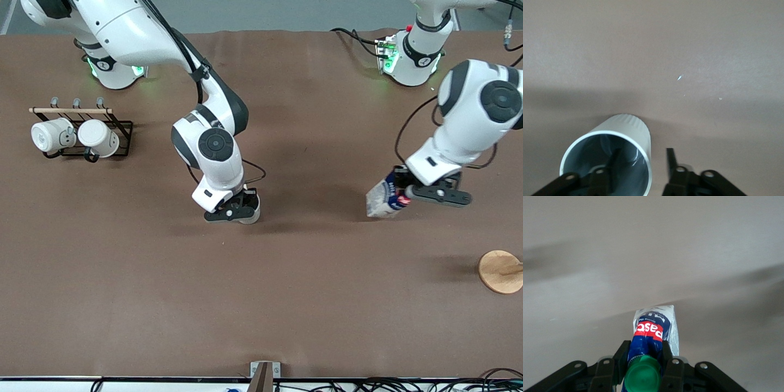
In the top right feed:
To center the cup at x=633, y=167 on the tool axis, the gripper moves 1.5 cm left and 3.0 cm down.
Along where the gripper points, the separation between its tips and the cup at x=633, y=167 is 2.9 cm.
